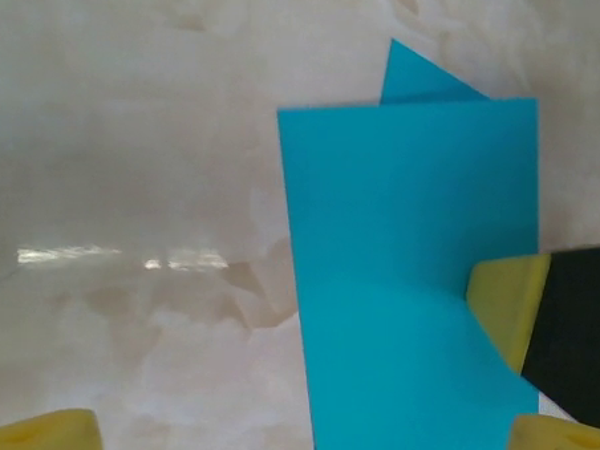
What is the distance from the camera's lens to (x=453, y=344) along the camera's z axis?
0.647 ft

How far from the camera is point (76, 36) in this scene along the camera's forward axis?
124 mm

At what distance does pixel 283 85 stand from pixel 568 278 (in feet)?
0.308

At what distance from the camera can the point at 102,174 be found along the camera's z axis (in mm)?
127

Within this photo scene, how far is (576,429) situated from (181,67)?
120 millimetres

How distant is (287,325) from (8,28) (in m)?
0.103

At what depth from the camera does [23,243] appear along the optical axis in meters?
0.117

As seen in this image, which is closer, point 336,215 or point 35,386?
point 35,386

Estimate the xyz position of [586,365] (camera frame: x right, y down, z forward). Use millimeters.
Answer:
(69, 34, 123)

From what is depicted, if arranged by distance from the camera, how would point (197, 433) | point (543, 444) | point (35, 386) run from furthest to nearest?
point (197, 433) → point (35, 386) → point (543, 444)

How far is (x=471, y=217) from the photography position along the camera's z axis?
0.202 meters

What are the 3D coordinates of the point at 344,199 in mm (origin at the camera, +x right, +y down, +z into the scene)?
(14, -8, 169)

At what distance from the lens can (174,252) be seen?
5.38 inches

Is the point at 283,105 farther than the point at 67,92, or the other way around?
the point at 283,105

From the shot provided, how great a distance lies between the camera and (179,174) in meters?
0.138

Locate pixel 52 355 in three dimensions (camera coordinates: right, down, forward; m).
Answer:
(-0.058, 0.030, 0.120)

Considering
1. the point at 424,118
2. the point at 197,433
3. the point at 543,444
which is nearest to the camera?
the point at 543,444

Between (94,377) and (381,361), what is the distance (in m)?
0.094

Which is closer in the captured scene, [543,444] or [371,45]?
[543,444]

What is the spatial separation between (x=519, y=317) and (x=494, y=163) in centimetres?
9.4

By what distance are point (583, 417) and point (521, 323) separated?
26 millimetres

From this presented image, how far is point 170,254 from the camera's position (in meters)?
0.136

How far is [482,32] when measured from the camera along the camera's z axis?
21.0 cm
